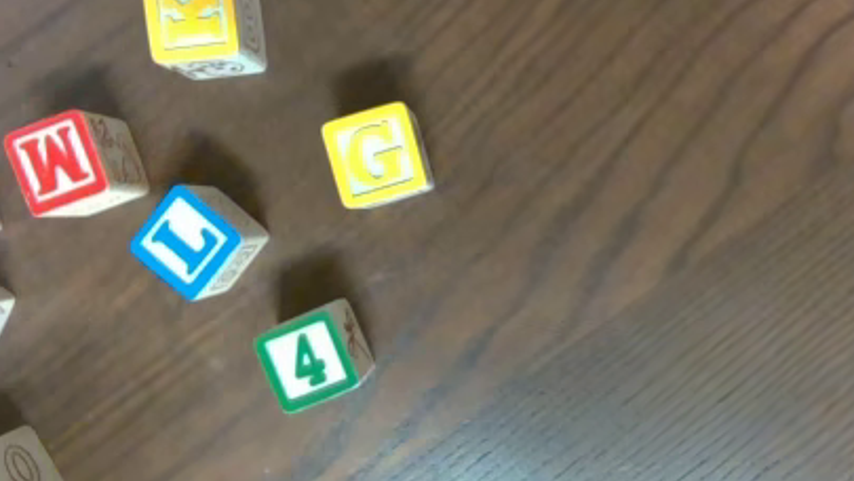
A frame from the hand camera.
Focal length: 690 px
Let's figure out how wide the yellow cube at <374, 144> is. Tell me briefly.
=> I'd say 3.1cm.
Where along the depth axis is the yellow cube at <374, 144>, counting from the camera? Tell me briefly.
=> The depth is 23.5cm.
